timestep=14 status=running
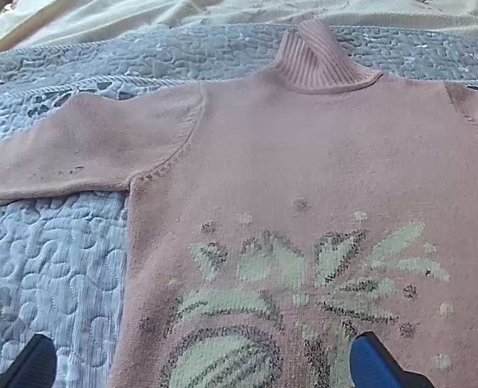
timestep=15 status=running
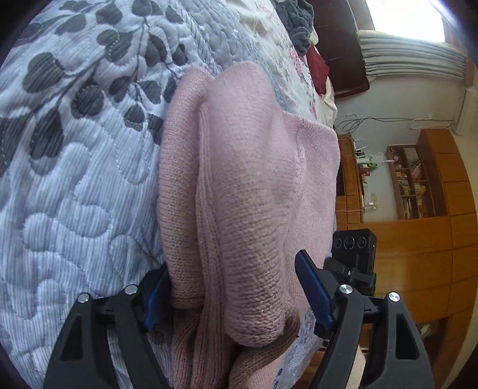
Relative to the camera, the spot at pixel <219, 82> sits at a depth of 3.7 inches.
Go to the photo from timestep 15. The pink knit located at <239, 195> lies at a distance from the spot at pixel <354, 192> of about 85.5 inches.
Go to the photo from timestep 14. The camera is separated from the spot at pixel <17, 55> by 22.4 inches.
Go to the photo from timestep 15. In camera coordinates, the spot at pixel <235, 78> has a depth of 3.6 inches.
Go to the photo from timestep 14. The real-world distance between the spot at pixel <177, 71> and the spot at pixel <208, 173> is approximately 8.7 inches.
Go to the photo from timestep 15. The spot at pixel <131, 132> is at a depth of 3.3 inches.
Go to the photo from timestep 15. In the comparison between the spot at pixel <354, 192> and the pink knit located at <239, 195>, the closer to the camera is the pink knit located at <239, 195>.
